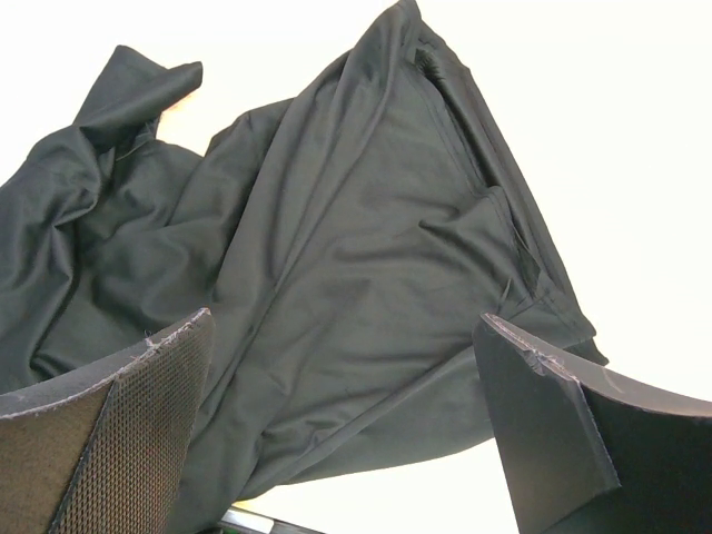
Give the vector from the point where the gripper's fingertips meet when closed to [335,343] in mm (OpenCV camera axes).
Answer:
(-15, 43, 217)

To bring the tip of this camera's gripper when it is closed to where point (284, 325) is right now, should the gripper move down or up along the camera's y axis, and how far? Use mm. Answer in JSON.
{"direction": "down", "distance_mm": 28}

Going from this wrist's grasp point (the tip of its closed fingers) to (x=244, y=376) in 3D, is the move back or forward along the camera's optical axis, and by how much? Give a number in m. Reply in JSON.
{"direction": "forward", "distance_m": 0.201}

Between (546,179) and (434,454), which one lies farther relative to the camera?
(546,179)

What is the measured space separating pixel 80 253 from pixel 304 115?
216 millimetres

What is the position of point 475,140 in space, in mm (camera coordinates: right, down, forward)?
(112, -122, 412)

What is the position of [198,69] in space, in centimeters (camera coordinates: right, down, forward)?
(-13.7, -17.2, 37.3)

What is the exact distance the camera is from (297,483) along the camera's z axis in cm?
34.8

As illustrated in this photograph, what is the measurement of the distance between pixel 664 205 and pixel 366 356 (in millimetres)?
346

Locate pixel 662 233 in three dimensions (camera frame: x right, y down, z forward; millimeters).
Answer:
(310, -37, 439)

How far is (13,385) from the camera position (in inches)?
12.58

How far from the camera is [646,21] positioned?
1.546 ft

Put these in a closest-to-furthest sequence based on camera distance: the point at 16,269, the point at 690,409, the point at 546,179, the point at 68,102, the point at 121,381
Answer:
1. the point at 690,409
2. the point at 121,381
3. the point at 16,269
4. the point at 68,102
5. the point at 546,179

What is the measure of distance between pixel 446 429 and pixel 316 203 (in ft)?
0.739

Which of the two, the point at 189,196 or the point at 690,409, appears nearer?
the point at 690,409

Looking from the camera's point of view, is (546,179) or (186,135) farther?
(546,179)

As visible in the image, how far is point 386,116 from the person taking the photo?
15.80 inches

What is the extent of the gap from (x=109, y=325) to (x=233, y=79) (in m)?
0.230

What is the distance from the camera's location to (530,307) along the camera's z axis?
402 millimetres

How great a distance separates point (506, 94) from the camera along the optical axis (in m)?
0.427

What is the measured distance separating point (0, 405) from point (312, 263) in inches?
11.79

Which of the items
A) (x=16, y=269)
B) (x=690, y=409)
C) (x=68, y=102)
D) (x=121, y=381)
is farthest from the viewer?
(x=68, y=102)

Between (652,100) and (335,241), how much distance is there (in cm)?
37.6

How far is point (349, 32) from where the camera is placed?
1.332 ft

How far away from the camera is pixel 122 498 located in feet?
0.296

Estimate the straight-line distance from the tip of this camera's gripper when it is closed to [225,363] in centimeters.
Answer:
23.1

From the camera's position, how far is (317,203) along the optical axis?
379 mm
